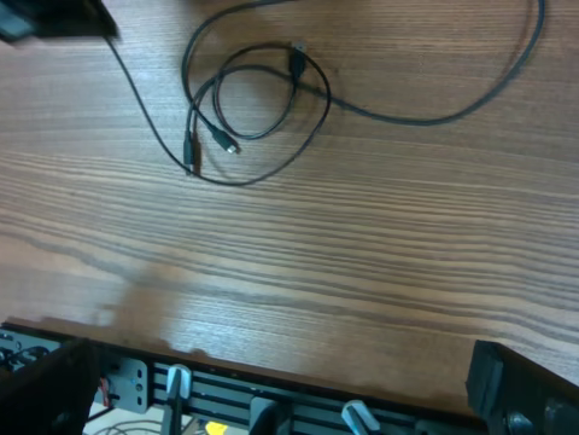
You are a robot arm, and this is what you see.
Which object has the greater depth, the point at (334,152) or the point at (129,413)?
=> The point at (129,413).
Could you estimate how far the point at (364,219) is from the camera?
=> 396 millimeters.
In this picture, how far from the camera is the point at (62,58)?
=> 464 millimeters.
